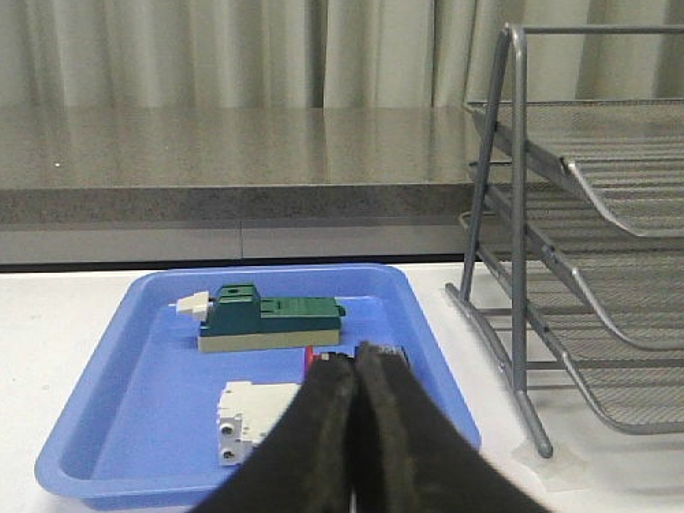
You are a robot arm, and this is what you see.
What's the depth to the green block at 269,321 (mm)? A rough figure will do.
569
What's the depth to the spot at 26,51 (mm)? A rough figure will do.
1321
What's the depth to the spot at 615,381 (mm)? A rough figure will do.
488
